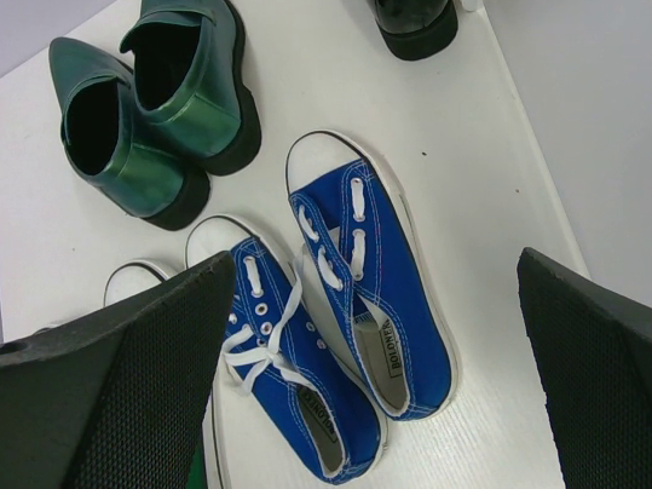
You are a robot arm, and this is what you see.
[request] Checking alignment with the blue canvas sneaker at (x=278, y=358): does the arm go left or right?
[reply] Left.
[request] How far is the blue canvas sneaker at (x=278, y=358) beyond where the jaws currently end, along the gripper axis?
[reply] Around 49mm.
